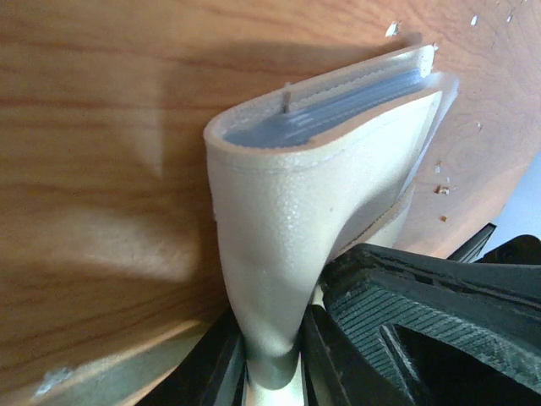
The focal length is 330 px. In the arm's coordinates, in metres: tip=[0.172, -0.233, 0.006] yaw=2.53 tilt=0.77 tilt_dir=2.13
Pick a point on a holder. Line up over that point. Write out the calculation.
Holder: pixel (313, 194)
Going straight down, the gripper lands at: (272, 325)
Gap right in the image ≈ 0.001 m
Gap up in the image ≈ 0.053 m
Image right, in the arm's axes = (cos(yaw), sin(yaw)) = (cos(2.53), sin(2.53)) = (-0.819, 0.574)
Image up, in the arm's axes = (-sin(yaw), cos(yaw)) = (-0.574, -0.819)
Move = gap right × image right + gap up × image up = 0.001 × (-0.819, 0.574) + 0.053 × (-0.574, -0.819) = (-0.031, -0.043) m
Goal = tip + move = (0.172, -0.233) + (-0.031, -0.043) = (0.141, -0.276) m
Length of the move = √((-0.031)² + (-0.043)²) = 0.053 m
Lined up before the move (within 0.02 m)? 0.053 ≥ 0.02, so no
